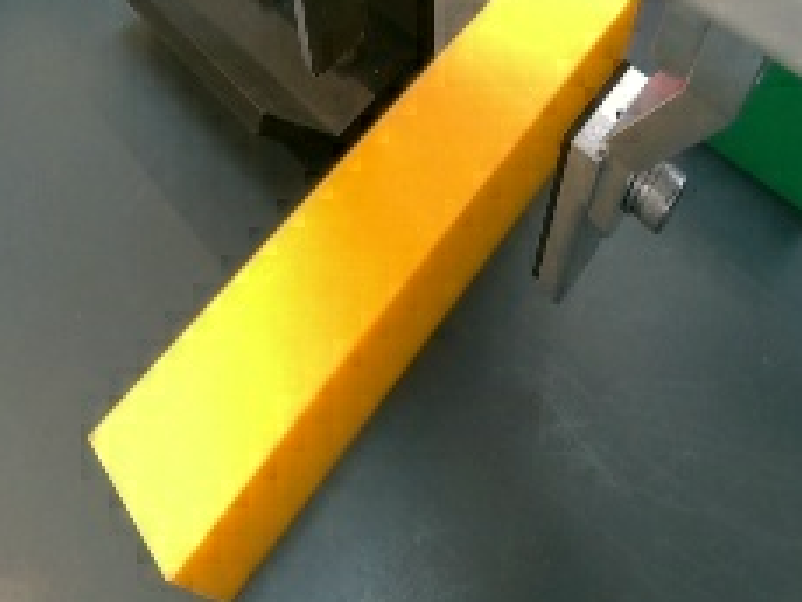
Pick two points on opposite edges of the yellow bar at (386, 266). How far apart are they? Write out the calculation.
Physical size ~ 5.2 cm
Edge pixels: (304, 205), (447, 311)
Apparent size = sqrt((447 - 304)**2 + (311 - 205)**2) = 178 px
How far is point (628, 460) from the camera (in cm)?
16.0
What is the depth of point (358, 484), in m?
0.16
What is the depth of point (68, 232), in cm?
20.9
